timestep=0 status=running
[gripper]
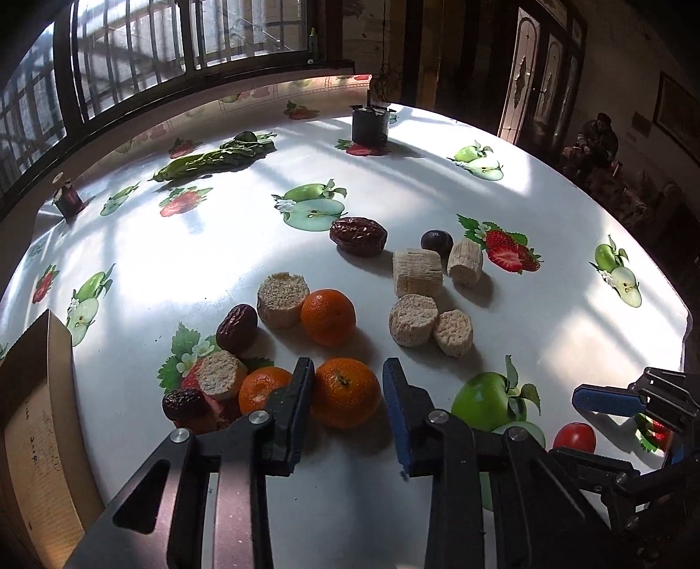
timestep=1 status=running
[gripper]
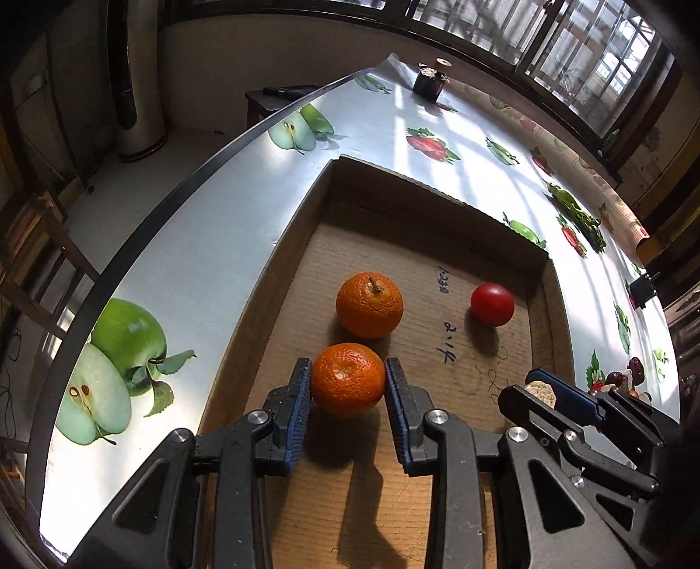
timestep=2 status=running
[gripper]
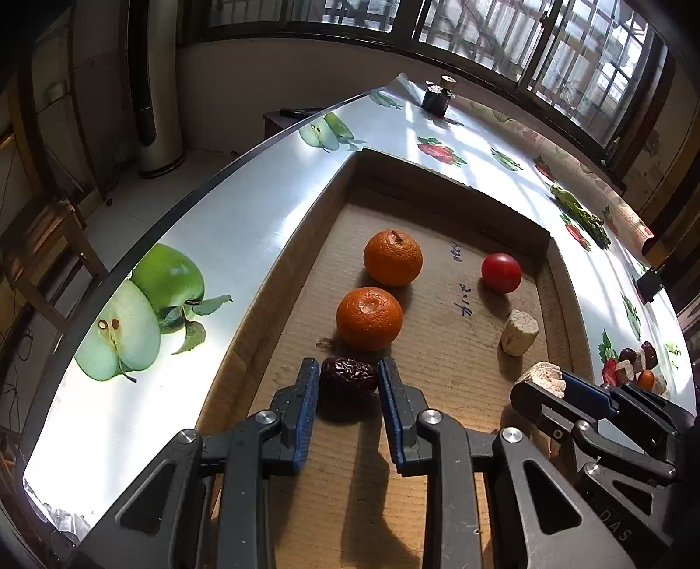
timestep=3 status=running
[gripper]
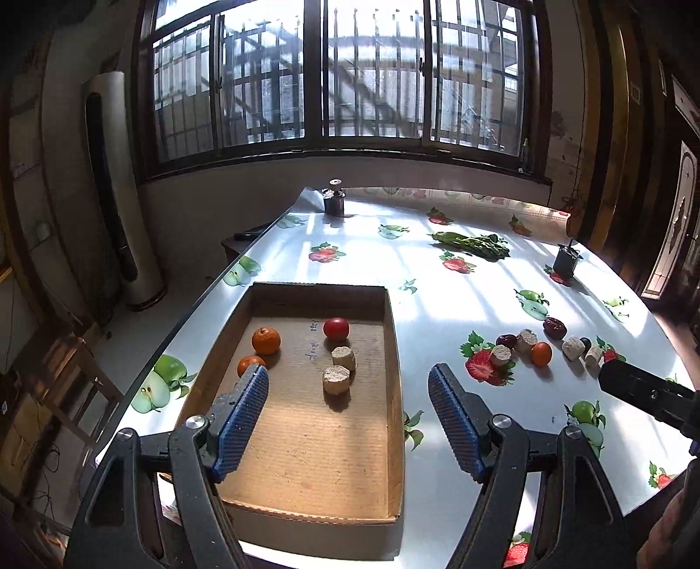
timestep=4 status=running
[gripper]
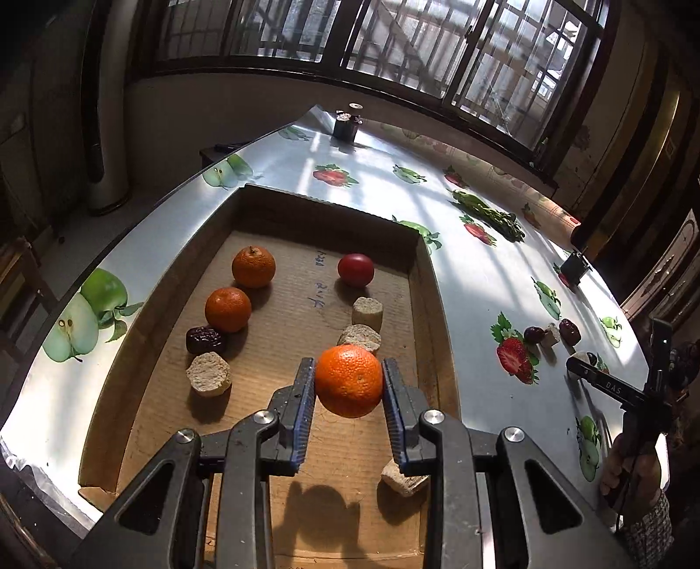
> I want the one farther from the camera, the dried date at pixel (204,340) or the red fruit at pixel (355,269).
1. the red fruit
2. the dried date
1
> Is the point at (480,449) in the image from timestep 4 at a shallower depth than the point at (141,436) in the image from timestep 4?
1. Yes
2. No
1
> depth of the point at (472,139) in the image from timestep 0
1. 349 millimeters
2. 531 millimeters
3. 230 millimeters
1
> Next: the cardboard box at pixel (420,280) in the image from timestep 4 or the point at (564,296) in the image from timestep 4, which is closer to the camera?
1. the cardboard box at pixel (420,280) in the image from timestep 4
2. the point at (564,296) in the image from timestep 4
1
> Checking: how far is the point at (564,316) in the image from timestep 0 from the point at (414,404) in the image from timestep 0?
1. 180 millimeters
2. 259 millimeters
1
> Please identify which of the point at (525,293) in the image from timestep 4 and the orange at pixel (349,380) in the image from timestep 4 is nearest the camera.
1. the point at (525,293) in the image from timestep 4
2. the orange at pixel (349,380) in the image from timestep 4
2
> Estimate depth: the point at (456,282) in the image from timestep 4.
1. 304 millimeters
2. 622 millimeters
1
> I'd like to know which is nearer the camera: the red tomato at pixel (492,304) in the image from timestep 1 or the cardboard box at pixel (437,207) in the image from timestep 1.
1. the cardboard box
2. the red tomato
2
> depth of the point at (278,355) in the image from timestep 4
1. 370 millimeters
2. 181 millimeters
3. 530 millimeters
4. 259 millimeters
2
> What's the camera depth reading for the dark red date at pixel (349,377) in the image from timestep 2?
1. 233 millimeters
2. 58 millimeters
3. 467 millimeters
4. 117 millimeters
4
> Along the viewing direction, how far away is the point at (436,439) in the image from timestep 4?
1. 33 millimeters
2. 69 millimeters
2
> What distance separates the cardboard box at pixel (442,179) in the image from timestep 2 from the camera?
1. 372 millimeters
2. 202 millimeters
2
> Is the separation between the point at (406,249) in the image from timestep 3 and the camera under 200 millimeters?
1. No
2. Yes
1
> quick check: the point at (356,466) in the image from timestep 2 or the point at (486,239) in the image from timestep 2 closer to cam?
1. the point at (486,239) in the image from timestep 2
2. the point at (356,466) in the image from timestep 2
2
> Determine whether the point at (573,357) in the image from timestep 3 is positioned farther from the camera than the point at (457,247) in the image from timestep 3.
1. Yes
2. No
2
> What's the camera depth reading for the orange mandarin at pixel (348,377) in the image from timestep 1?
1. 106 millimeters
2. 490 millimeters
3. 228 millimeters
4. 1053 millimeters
1
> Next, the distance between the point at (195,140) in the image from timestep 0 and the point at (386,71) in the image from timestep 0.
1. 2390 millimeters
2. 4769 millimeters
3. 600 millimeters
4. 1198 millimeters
4
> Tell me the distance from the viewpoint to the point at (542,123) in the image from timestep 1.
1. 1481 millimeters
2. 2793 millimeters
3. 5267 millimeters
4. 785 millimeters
4
